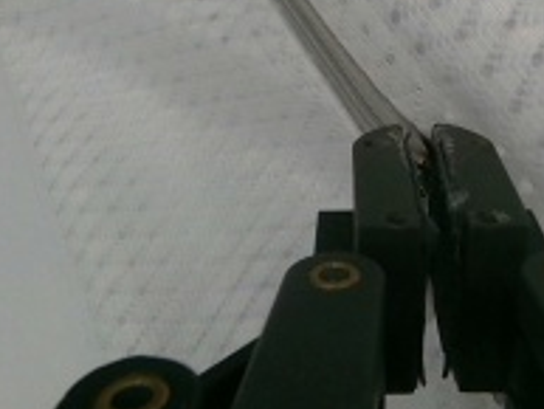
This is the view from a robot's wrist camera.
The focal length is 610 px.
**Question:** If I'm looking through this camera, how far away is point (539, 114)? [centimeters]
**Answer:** 9.0 cm, roughly.

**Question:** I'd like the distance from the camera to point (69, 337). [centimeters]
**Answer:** Looks like 14.2 cm.

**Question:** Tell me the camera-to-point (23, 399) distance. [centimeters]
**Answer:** Estimated at 14.2 cm.

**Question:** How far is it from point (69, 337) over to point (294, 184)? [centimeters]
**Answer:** They're about 6.3 cm apart.

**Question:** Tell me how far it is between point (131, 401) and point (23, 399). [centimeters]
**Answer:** Around 9.2 cm, point to point.

